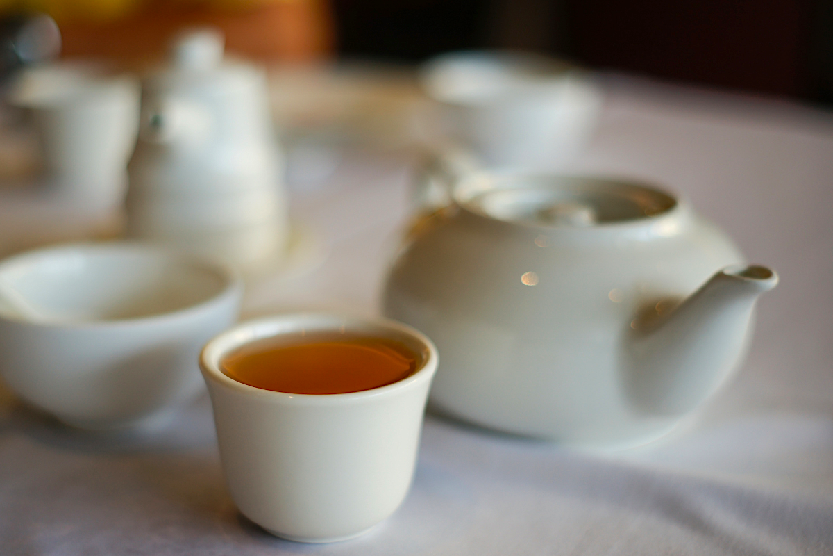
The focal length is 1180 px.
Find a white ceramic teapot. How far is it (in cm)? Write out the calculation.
Position in the image: (574, 306)
Edges: (387, 285), (747, 326)
Apparent size = √((747 − 387)² + (326 − 285)²) = 362 px
Actual size ≈ 12.9 cm
Distance from the camera = focal length × actual size ÷ apparent size = 1180 × 12.9 ÷ 362 = 42.0 cm
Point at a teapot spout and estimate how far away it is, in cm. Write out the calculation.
Position in the image: (693, 342)
Edges: (634, 405), (765, 267)
Apparent size = √((765 − 634)² + (405 − 267)²) = 190 px
Actual size ≈ 6.5 cm
Distance from the camera = focal length × actual size ÷ apparent size = 1180 × 6.5 ÷ 190 = 40.4 cm
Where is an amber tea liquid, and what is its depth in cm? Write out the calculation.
Position in the image: (321, 363)
Edges: (221, 364), (417, 361)
Apparent size = √((417 − 221)² + (364 − 361)²) = 196 px
Actual size ≈ 6.5 cm
Distance from the camera = focal length × actual size ÷ apparent size = 1180 × 6.5 ÷ 196 = 39.1 cm
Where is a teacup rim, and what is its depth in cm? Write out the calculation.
Position in the image: (230, 344)
Edges: (199, 358), (437, 358)
Apparent size = 437 − 199 = 238 px
Actual size ≈ 7.6 cm
Distance from the camera = focal length × actual size ÷ apparent size = 1180 × 7.6 ÷ 238 = 37.7 cm
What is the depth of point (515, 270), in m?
0.42
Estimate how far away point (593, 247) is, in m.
0.42
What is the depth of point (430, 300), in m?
0.43
